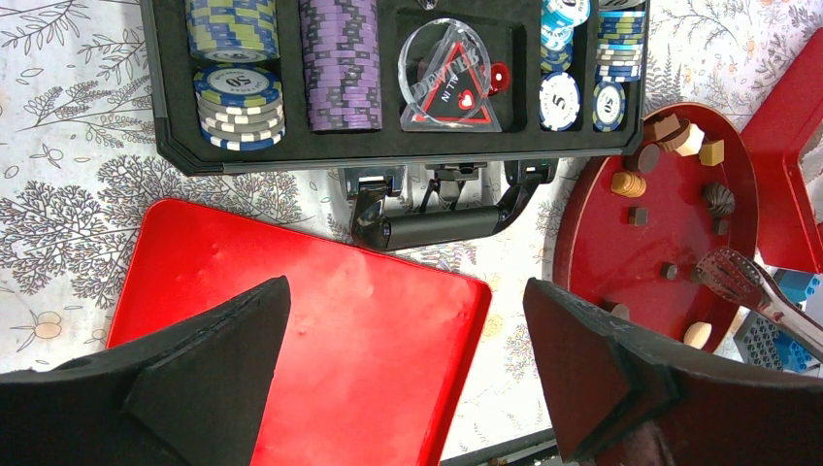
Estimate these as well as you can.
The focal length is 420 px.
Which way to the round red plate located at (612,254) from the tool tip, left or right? My answer: right.
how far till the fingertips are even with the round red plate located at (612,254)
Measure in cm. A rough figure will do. I'd say 17 centimeters.
